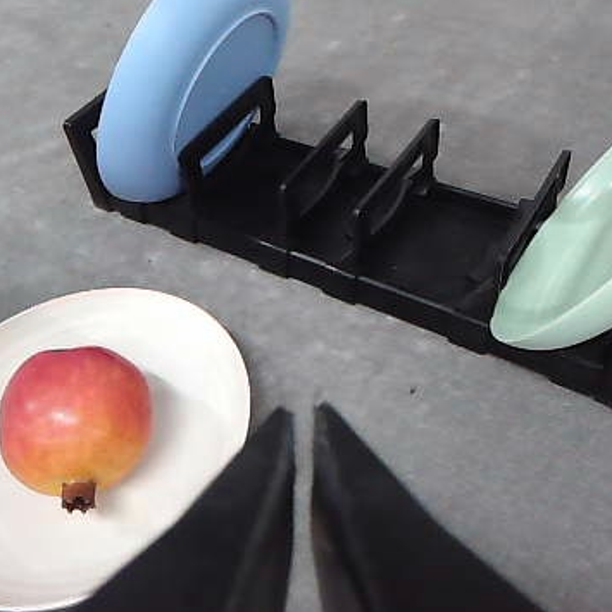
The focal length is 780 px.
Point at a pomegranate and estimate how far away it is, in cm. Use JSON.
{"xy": [76, 404], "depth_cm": 39.0}
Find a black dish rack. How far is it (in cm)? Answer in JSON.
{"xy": [402, 243], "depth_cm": 52.7}
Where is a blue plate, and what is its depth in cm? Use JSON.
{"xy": [207, 37], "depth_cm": 46.6}
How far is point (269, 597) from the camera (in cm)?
8.9
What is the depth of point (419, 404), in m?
0.444
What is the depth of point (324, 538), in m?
0.099
